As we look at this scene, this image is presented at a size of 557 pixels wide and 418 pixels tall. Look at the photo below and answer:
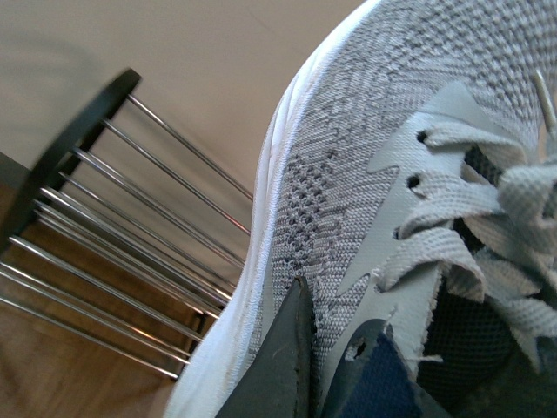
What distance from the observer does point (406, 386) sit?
0.060m

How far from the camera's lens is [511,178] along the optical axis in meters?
0.073

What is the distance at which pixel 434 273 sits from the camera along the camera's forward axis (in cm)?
6.8

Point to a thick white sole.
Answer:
[260, 233]

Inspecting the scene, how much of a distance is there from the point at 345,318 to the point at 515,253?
0.041m

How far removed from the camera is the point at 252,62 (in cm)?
43.4

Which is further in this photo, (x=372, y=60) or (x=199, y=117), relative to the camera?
(x=199, y=117)

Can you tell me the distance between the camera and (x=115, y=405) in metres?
0.712

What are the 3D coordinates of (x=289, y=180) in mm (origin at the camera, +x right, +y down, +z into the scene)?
(3, -10, 111)

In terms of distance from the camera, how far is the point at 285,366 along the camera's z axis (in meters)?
0.065

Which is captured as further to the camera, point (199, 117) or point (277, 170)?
point (199, 117)

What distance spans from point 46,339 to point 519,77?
809mm

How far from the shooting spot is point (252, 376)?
2.46 inches

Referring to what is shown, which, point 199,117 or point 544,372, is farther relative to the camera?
point 199,117

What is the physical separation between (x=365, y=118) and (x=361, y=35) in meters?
0.032

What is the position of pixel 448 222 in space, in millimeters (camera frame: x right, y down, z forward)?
(37, 2, 75)

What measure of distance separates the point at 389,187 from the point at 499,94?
4.9 cm

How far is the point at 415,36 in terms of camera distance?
108 millimetres
